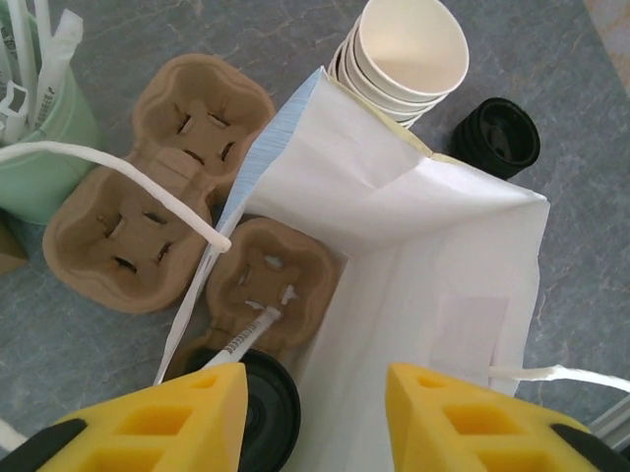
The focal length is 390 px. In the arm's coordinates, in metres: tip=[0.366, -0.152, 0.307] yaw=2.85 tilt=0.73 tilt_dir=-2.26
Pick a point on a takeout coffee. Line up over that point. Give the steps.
Takeout coffee: at (264, 411)
Where the gripper would land: (221, 338)
Gap right in the picture ≈ 0.020 m
Gap up in the picture ≈ -0.043 m
Picture right, in the arm's axes = (cos(yaw), sin(yaw)) = (cos(2.85), sin(2.85)) = (-0.958, 0.287)
Picture up, in the arm's axes = (-sin(yaw), cos(yaw)) = (-0.287, -0.958)
Move = gap right × picture right + gap up × picture up = 0.020 × (-0.958, 0.287) + (-0.043) × (-0.287, -0.958) = (-0.007, 0.047) m
New position = tip + move = (0.366, -0.152) + (-0.007, 0.047) = (0.359, -0.105) m
Distance to move = √((-0.007)² + 0.047²) = 0.048 m
Lined up before moving (within 0.02 m)? 0.048 ≥ 0.02, so no
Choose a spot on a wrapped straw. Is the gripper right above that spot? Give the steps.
Wrapped straw: at (245, 334)
Where the gripper would land: (221, 338)
Gap right in the picture ≈ 0.018 m
Gap up in the picture ≈ 0.003 m
Picture right, in the arm's axes = (cos(yaw), sin(yaw)) = (cos(2.85), sin(2.85)) = (-0.958, 0.287)
Picture up, in the arm's axes = (-sin(yaw), cos(yaw)) = (-0.287, -0.958)
Move = gap right × picture right + gap up × picture up = 0.018 × (-0.958, 0.287) + 0.003 × (-0.287, -0.958) = (-0.018, 0.002) m
New position = tip + move = (0.366, -0.152) + (-0.018, 0.002) = (0.348, -0.150) m
Distance to move = √((-0.018)² + 0.002²) = 0.018 m
Lined up (within 0.02 m)? 0.018 < 0.02, so yes
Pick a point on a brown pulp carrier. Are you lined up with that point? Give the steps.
Brown pulp carrier: at (271, 285)
Where the gripper would land: (221, 338)
Gap right in the picture ≈ 0.049 m
Gap up in the picture ≈ 0.048 m
Picture right, in the arm's axes = (cos(yaw), sin(yaw)) = (cos(2.85), sin(2.85)) = (-0.958, 0.287)
Picture up, in the arm's axes = (-sin(yaw), cos(yaw)) = (-0.287, -0.958)
Move = gap right × picture right + gap up × picture up = 0.049 × (-0.958, 0.287) + 0.048 × (-0.287, -0.958) = (-0.061, -0.032) m
New position = tip + move = (0.366, -0.152) + (-0.061, -0.032) = (0.305, -0.184) m
Distance to move = √((-0.061)² + (-0.032)²) = 0.069 m
Lined up (within 0.02 m)? 0.069 ≥ 0.02, so no
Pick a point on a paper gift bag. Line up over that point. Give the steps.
Paper gift bag: at (423, 255)
Where the gripper would land: (221, 338)
Gap right in the picture ≈ 0.103 m
Gap up in the picture ≈ 0.052 m
Picture right, in the arm's axes = (cos(yaw), sin(yaw)) = (cos(2.85), sin(2.85)) = (-0.958, 0.287)
Picture up, in the arm's axes = (-sin(yaw), cos(yaw)) = (-0.287, -0.958)
Move = gap right × picture right + gap up × picture up = 0.103 × (-0.958, 0.287) + 0.052 × (-0.287, -0.958) = (-0.114, -0.020) m
New position = tip + move = (0.366, -0.152) + (-0.114, -0.020) = (0.252, -0.172) m
Distance to move = √((-0.114)² + (-0.020)²) = 0.116 m
Lined up before moving (within 0.02 m)? 0.116 ≥ 0.02, so no
